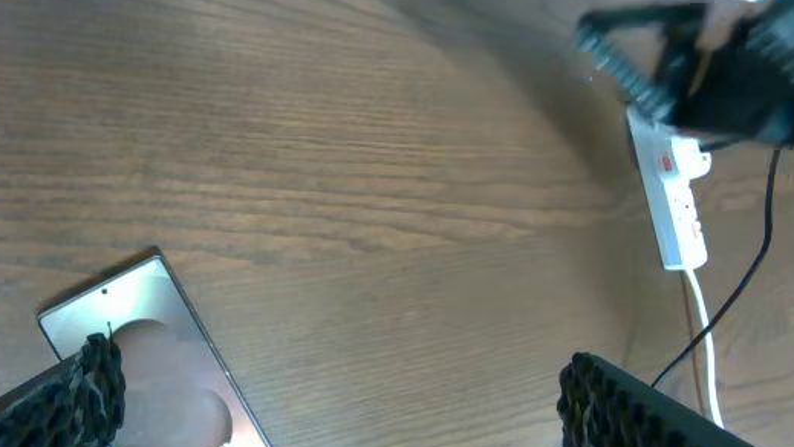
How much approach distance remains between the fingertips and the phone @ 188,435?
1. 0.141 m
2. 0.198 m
1.
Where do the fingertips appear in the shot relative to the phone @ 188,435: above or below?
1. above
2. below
1.
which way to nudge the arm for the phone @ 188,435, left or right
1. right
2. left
2.
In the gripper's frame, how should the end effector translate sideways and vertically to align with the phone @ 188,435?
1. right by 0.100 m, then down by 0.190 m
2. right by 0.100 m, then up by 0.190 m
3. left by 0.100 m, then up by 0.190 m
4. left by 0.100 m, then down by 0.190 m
4.
